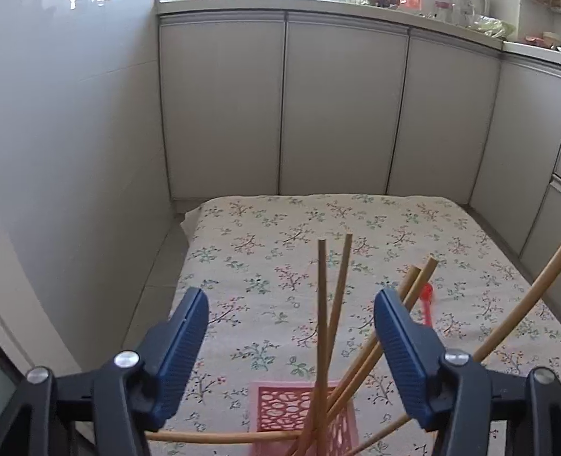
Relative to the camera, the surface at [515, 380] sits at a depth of 64 millimetres.
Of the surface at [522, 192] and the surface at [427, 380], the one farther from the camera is the surface at [522, 192].
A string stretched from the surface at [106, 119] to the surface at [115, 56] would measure 149 millimetres.
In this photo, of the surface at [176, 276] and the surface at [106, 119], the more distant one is the surface at [176, 276].
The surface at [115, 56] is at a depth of 575 millimetres.
